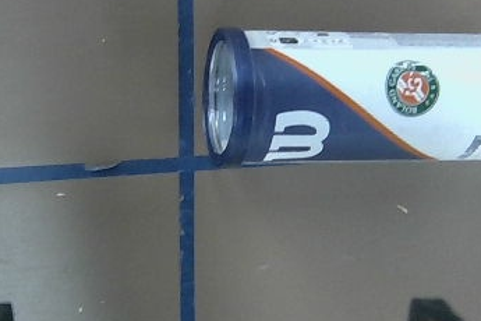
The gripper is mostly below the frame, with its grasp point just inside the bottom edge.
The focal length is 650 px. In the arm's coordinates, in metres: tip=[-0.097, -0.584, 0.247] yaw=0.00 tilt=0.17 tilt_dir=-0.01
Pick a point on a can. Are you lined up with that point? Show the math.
Can: at (289, 95)
Spot straight below the gripper: (124, 138)
Error right in the picture ≈ 0.078 m
Error up in the picture ≈ 0.031 m
Picture right, in the arm's axes = (cos(yaw), sin(yaw)) = (cos(0.00), sin(0.00)) = (1.000, 0.000)
Picture up, in the arm's axes = (-sin(yaw), cos(yaw)) = (0.000, 1.000)
Move = error right × picture right + error up × picture up = 0.078 × (1.000, 0.000) + 0.031 × (0.000, 1.000) = (0.078, 0.031) m
New position = tip + move = (-0.097, -0.584) + (0.078, 0.031) = (-0.019, -0.553) m
Distance to move = √(0.078² + 0.031²) = 0.084 m
Lined up (within 0.02 m)? 0.084 ≥ 0.02, so no
